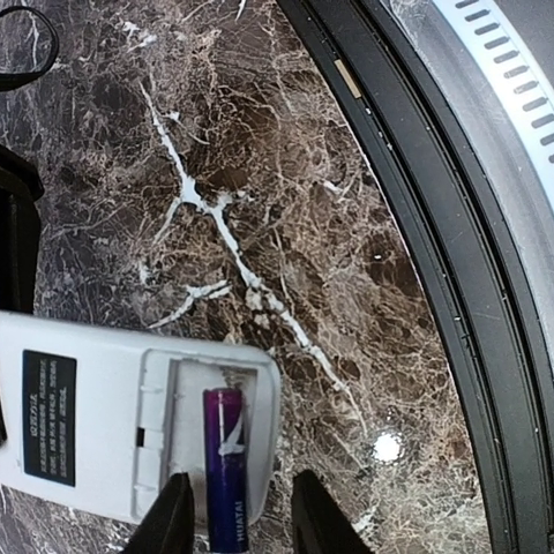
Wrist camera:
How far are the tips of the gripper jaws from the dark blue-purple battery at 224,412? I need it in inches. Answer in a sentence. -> The gap from the gripper tips to the dark blue-purple battery at 224,412 is around 0.9 inches.
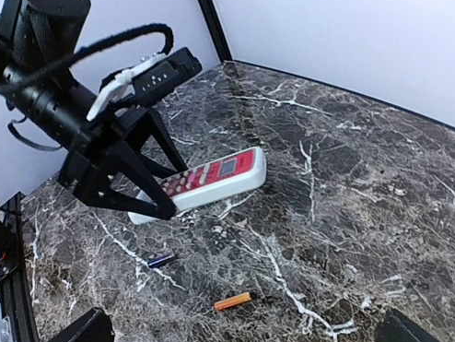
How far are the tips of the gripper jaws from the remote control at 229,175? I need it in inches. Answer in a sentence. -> The gap from the gripper tips to the remote control at 229,175 is around 6.6 inches.
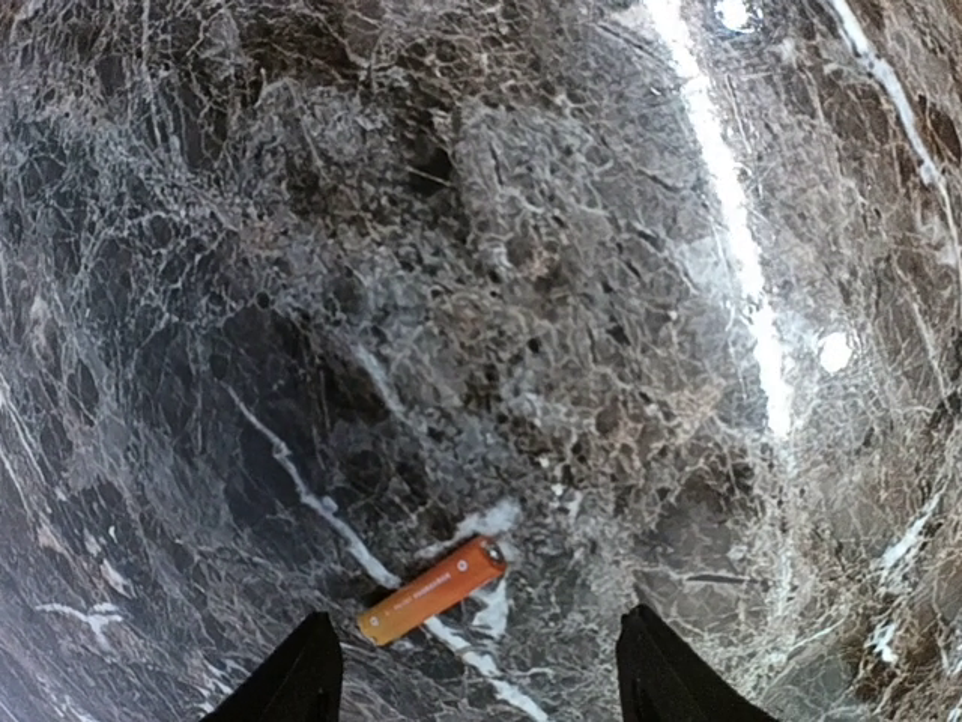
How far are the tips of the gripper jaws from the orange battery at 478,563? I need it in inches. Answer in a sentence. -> The gap from the gripper tips to the orange battery at 478,563 is around 0.9 inches.
